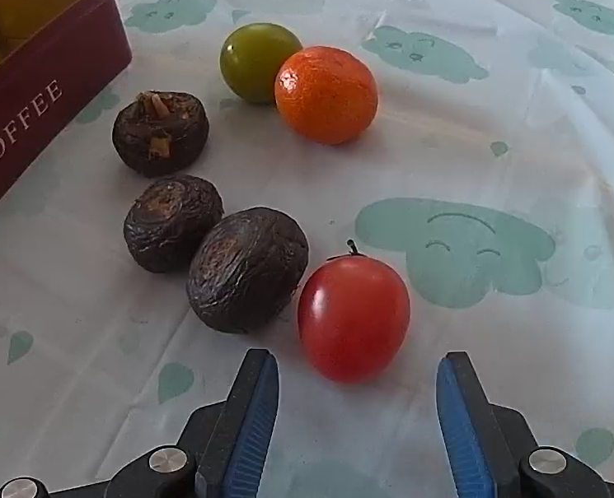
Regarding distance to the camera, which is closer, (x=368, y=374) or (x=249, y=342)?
(x=368, y=374)

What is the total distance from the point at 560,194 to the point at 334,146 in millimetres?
92

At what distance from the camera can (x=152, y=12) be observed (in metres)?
0.30

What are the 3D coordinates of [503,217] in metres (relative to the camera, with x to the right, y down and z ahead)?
(0.070, -0.011, 0.172)

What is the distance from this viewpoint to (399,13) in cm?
26.4

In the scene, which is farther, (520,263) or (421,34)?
(421,34)

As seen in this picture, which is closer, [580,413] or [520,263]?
[580,413]

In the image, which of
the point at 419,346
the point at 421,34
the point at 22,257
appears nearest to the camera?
the point at 419,346

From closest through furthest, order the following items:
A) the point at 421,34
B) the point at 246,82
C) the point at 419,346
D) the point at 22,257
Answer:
the point at 419,346, the point at 22,257, the point at 246,82, the point at 421,34

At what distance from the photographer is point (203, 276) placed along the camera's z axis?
0.470 ft

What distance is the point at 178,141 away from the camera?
192 mm

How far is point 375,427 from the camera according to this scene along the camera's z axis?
135 millimetres

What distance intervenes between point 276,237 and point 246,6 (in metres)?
0.21

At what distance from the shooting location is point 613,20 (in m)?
0.26

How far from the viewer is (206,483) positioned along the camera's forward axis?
0.07m

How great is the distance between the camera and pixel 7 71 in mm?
187

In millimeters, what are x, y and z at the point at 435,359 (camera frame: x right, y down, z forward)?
(38, 33, 145)

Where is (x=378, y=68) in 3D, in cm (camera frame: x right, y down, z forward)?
(3.4, -8.7, 23.2)

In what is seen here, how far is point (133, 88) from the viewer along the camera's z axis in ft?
0.80

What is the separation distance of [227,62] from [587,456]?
200 millimetres

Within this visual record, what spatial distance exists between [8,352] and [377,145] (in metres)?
0.16

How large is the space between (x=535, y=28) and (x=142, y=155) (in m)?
0.22

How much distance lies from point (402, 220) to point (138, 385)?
0.10m
